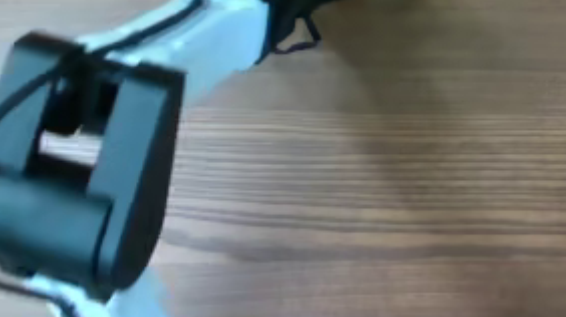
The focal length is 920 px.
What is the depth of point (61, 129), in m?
0.522
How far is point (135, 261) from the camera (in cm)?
50.0
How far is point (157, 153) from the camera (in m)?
0.489
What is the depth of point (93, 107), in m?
0.513
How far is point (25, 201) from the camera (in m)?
0.479
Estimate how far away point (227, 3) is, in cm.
63.7
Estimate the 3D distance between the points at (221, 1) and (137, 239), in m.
0.198
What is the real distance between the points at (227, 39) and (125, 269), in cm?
18.7
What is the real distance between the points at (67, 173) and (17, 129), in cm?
3.7
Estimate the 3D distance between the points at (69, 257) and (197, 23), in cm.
17.8
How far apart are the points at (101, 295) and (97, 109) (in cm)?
10.2
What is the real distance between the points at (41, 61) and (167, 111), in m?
0.072
